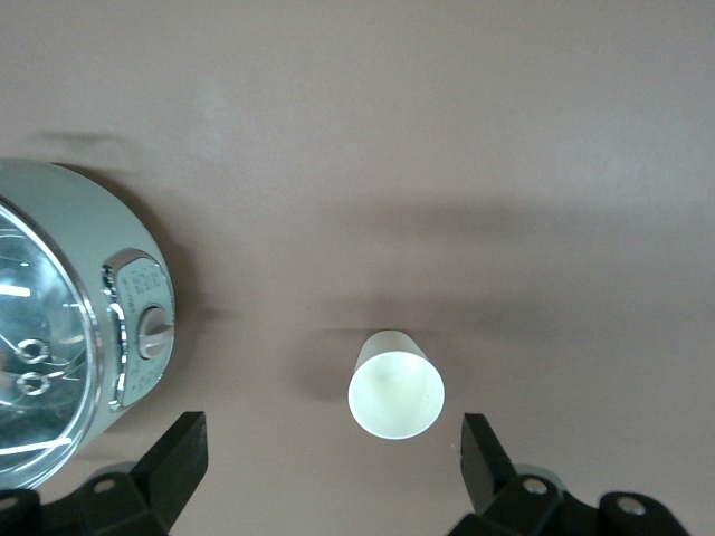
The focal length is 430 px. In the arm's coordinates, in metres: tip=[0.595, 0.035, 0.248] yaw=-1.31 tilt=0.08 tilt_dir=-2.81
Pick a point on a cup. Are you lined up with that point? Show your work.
Cup: pixel (410, 402)
Where the gripper would land: (348, 294)
Gap right in the picture ≈ 0.049 m
Gap up in the picture ≈ -0.072 m
Picture right, in the arm's axes = (cos(yaw), sin(yaw)) = (cos(-1.31), sin(-1.31)) = (0.258, -0.966)
Picture up, in the arm's axes = (-sin(yaw), cos(yaw)) = (0.966, 0.258)
Move = gap right * picture right + gap up * picture up = 0.049 * (0.258, -0.966) + (-0.072) * (0.966, 0.258) = (-0.057, -0.066) m
Target = tip + move = (0.595, 0.035) + (-0.057, -0.066) = (0.538, -0.031) m
Length of the move = sqrt((-0.057)^2 + (-0.066)^2) = 0.087 m
Lined up (within 0.02 m)? 0.087 >= 0.02, so no
